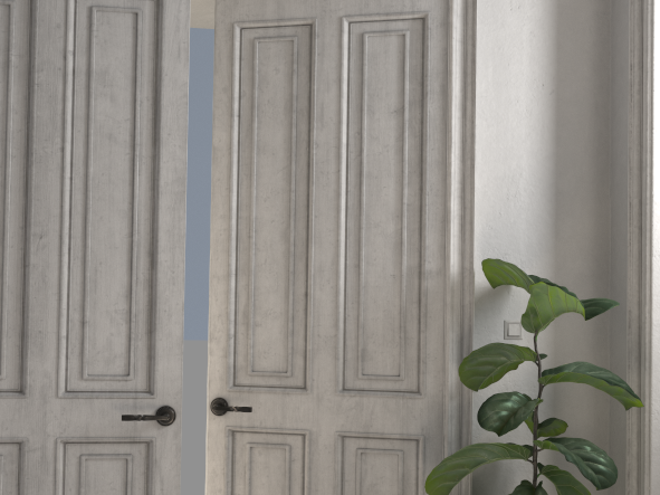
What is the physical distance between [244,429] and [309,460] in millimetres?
322

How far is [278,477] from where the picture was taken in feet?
13.9

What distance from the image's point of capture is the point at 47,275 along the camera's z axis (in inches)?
152

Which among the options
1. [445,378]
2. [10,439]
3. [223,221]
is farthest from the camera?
[223,221]

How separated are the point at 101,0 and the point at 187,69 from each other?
0.43m

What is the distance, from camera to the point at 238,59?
4408 mm

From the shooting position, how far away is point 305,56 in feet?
14.2

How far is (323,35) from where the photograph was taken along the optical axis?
4310 millimetres

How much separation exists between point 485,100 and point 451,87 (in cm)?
16

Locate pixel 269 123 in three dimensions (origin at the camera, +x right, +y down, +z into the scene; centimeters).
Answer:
(-26, -54, 436)

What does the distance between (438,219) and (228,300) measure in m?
0.98

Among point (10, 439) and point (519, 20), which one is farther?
point (519, 20)

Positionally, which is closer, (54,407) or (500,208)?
(54,407)

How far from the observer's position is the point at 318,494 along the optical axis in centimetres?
418

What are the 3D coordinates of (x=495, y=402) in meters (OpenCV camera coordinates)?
(0.60, 0.57, 3.61)

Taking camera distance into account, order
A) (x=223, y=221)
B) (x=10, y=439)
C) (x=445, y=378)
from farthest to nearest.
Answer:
(x=223, y=221) → (x=445, y=378) → (x=10, y=439)

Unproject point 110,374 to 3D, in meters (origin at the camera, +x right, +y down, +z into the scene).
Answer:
(-0.87, 0.50, 3.89)

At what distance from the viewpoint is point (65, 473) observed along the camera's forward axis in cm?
383

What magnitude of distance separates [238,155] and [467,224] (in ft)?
3.47

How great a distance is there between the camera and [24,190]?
387 centimetres

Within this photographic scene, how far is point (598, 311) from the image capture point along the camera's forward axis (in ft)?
11.2

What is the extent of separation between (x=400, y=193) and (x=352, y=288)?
451 mm

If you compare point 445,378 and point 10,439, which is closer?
point 10,439
